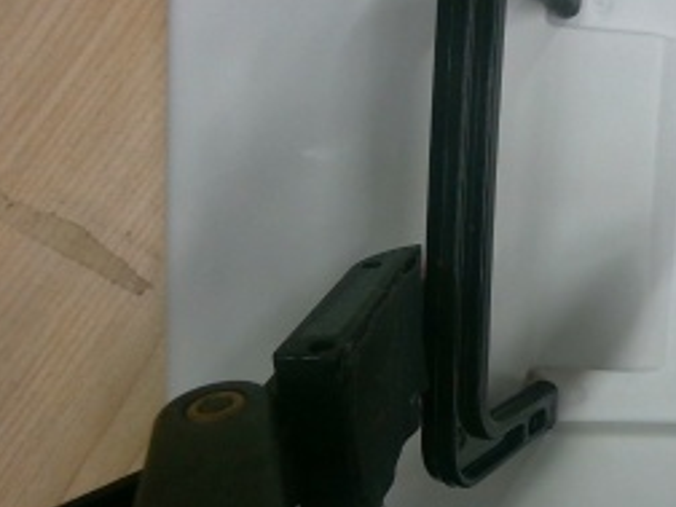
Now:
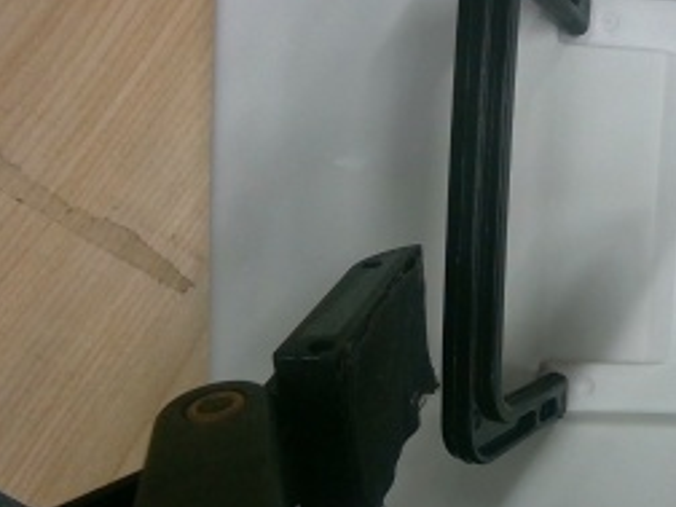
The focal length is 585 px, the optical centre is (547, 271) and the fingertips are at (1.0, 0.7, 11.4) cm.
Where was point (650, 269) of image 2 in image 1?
[644, 271]
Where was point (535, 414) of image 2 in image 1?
[523, 427]
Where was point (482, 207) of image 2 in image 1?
[466, 203]
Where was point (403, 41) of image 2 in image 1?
[378, 22]
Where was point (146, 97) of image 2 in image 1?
[95, 81]
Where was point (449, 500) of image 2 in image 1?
out of view
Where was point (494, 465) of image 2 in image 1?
[480, 479]
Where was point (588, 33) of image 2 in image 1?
[580, 15]
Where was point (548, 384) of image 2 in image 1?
[537, 394]
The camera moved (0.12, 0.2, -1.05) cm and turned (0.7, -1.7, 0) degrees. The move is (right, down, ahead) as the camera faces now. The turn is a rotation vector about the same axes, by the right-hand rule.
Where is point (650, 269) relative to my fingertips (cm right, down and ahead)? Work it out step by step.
Match in image 1: (644, 271)
Lens distortion: small
Without the rotation = (644, 271) rotated by (-0.7, 1.7, 0) degrees = (662, 278)
Shift in x = 662 − 650 = 12 px
Pixels from centre = 662 − 547 = 115 px
Depth = (focal length × move right − pixels from centre × move ahead) ÷ shift = (585 × 0.12 − 115 × (-1.05)) ÷ 12 = (70.2 − (-120.75)) ÷ 12 = 190.95 ÷ 12 = 15.9 cm
Right of the camera = (x − centre x) × depth ÷ focal length = (650 − 547) × 15.9 ÷ 585 = 2.8 cm
Down from the camera = (y − centre y) × depth ÷ focal length = (269 − 271) × 15.9 ÷ 585 = -0.1 cm
From the fingertips = (right, down, depth) − fingertips = (2.8, -0.1, 15.9) − (1.0, 0.7, 11.4) = (1.8, -0.8, 4.5) cm
Between the fingers? no
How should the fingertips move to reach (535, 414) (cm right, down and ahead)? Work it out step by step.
Match in image 1: (523, 427)
Lens distortion: small
Without the rotation = (523, 427) rotated by (-0.7, 1.7, 0) degrees = (540, 435)
Shift in y = 435 − 414 = 21 px
Pixels from centre = 435 − 271 = 164 px
Depth = (focal length × move down − pixels from centre × move ahead) ÷ shift = (585 × 0.2 − 164 × (-1.05)) ÷ 21 = (117 − (-172.2)) ÷ 21 = 289.2 ÷ 21 = 13.8 cm
Right of the camera = (x − centre x) × depth ÷ focal length = (535 − 547) × 13.8 ÷ 585 = -0.3 cm
Down from the camera = (y − centre y) × depth ÷ focal length = (414 − 271) × 13.8 ÷ 585 = 3.4 cm
From the fingertips = (right, down, depth) − fingertips = (-0.3, 3.4, 13.8) − (1.0, 0.7, 11.4) = (-1.3, 2.7, 2.4) cm
Between the fingers? no
